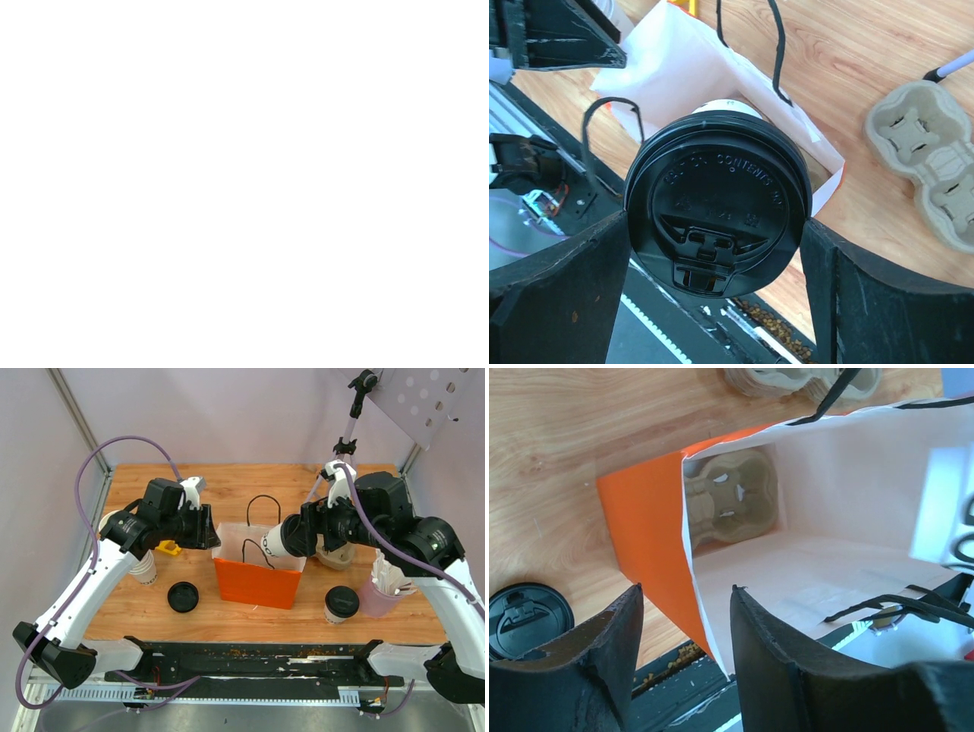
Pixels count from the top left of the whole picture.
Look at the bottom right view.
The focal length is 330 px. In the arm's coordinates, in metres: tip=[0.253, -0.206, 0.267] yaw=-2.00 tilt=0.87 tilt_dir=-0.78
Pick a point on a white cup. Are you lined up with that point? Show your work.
White cup: at (961, 482)
Spot straight below the gripper: (603, 548)
Gap right in the picture ~ 0.207 m
Gap up in the picture ~ 0.063 m
Picture right, in the arm's axes = (cos(yaw), sin(yaw)) = (cos(-2.00), sin(-2.00)) = (-0.416, -0.909)
Picture up, in the arm's axes = (-sin(yaw), cos(yaw)) = (0.909, -0.416)
Move = gap right * picture right + gap up * picture up = 0.207 * (-0.416, -0.909) + 0.063 * (0.909, -0.416) = (-0.029, -0.214) m
New position = tip + move = (0.253, -0.206) + (-0.029, -0.214) = (0.224, -0.420) m
Distance to move = sqrt((-0.029)**2 + (-0.214)**2) = 0.216 m
Lined up (within 0.02 m)? 0.216 >= 0.02, so no
